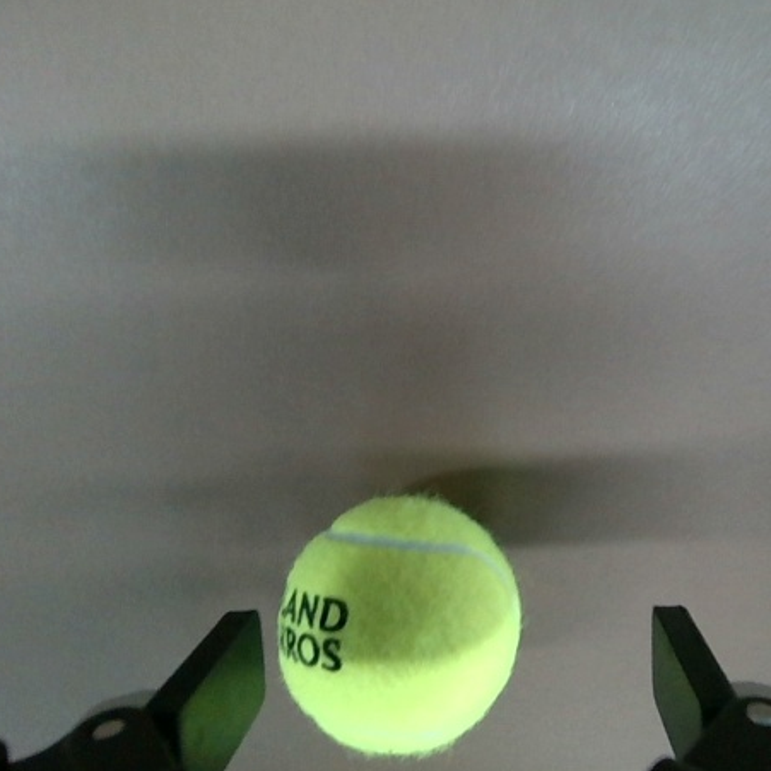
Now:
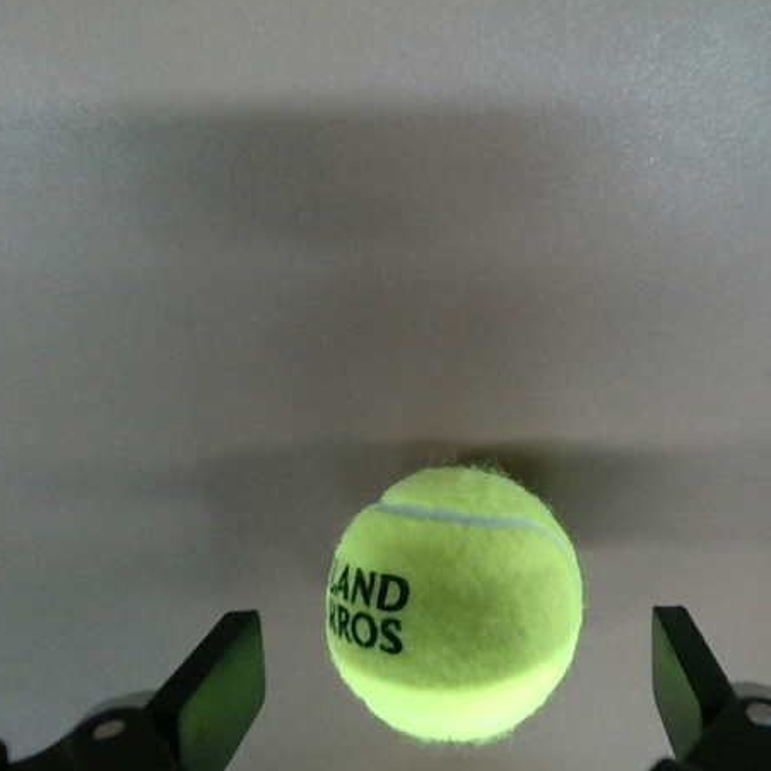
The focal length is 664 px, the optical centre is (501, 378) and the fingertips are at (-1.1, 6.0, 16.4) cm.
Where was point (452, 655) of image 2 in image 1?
[386, 672]
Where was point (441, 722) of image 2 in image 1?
[382, 736]
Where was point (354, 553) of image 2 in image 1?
[302, 578]
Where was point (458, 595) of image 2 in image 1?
[392, 616]
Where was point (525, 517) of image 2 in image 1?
[460, 542]
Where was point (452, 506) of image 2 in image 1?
[391, 534]
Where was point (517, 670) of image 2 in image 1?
[449, 686]
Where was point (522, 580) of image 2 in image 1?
[453, 601]
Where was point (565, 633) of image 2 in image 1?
[497, 650]
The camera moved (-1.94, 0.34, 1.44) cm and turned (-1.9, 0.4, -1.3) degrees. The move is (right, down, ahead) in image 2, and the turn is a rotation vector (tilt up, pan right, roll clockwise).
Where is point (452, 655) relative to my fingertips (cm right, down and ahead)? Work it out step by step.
Same point in image 1: (386, 672)
Lens distortion: small
With the camera's turn undone = (386, 672) rotated by (1.9, -0.4, 1.3) degrees = (377, 644)
Shift in x = 377 - 452 = -75 px
Pixels from centre = 377 - 501 = -124 px
Depth = (focal length * move right - pixels from centre * move ahead) / shift = (664 * (-1.94) - (-124) * 1.44) / (-75) = (-1288.16 - (-178.56)) / (-75) = -1109.6 / (-75) = 14.8 cm
Right of the camera = (x - centre x) * depth / focal length = (452 - 501) * 14.8 / 664 = -1.1 cm
Down from the camera = (y - centre y) * depth / focal length = (655 - 378) * 14.8 / 664 = 6.2 cm
From the fingertips = (right, down, depth) - fingertips = (-1.1, 6.2, 14.8) - (-1.1, 6.0, 16.4) = (0.0, 0.2, -1.6) cm
Between the fingers? yes
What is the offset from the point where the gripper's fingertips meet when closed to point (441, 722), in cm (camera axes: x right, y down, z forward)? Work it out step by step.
Same point in image 1: (382, 736)
Lens distortion: small
With the camera's turn undone = (382, 736) rotated by (1.9, -0.4, 1.3) degrees = (372, 706)
Shift in x = 372 - 441 = -69 px
Pixels from centre = 372 - 501 = -129 px
Depth = (focal length * move right - pixels from centre * move ahead) / shift = (664 * (-1.94) - (-129) * 1.44) / (-69) = (-1288.16 - (-185.76)) / (-69) = -1102.4 / (-69) = 16.0 cm
Right of the camera = (x - centre x) * depth / focal length = (441 - 501) * 16.0 / 664 = -1.4 cm
Down from the camera = (y - centre y) * depth / focal length = (722 - 378) * 16.0 / 664 = 8.3 cm
From the fingertips = (right, down, depth) - fingertips = (-1.4, 8.3, 16.0) - (-1.1, 6.0, 16.4) = (-0.3, 2.3, -0.4) cm
Between the fingers? no
